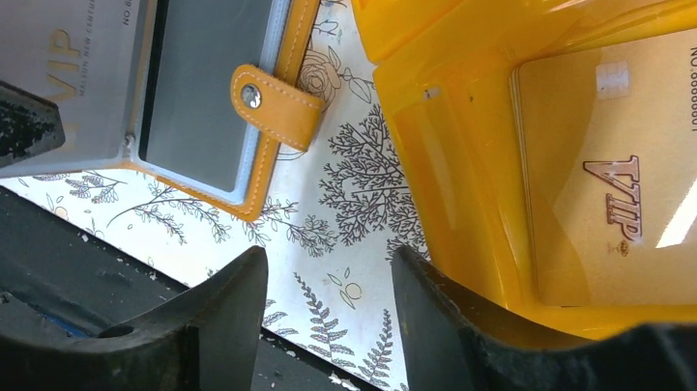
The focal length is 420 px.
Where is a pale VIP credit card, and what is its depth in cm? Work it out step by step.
Location: (622, 105)
Endpoints: (620, 45), (623, 303)
Size in pixels = √((623 - 620)² + (303 - 45)²) = 258 px
True size ≈ 8.5 cm
Distance from the camera = focal length × true size / size in pixels = 420 × 8.5 / 258 = 13.8 cm
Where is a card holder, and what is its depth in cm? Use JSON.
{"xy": [286, 115], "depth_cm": 16.4}
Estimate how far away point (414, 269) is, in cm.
11.6
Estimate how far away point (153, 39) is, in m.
0.185
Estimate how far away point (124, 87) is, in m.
0.187
